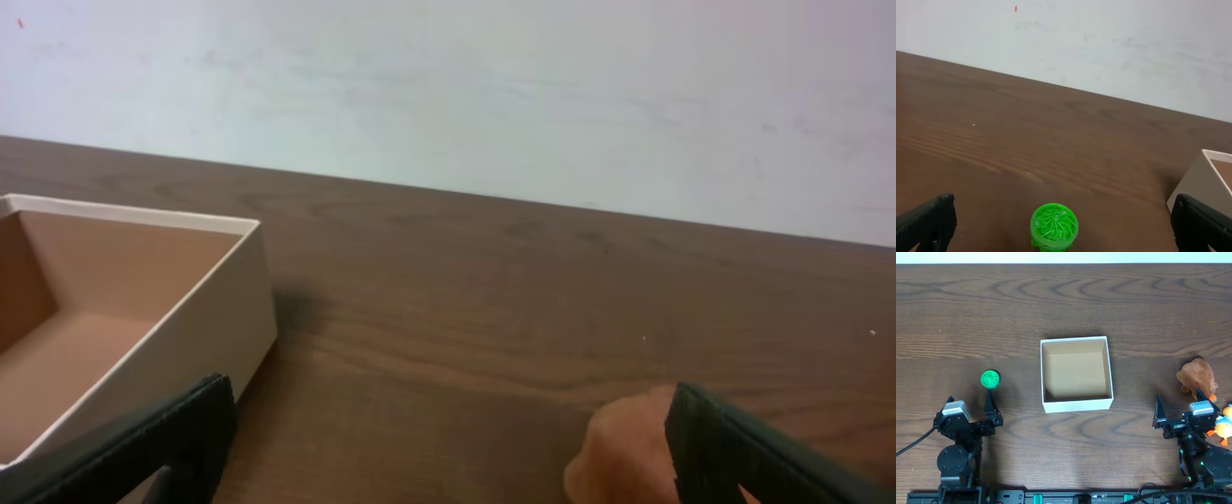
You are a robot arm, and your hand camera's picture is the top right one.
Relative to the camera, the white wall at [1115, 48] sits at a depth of 21.4 inches.
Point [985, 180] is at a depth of 12.0 inches.
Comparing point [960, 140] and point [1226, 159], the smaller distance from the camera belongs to point [1226, 159].
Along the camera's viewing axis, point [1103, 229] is 10.8 inches out.
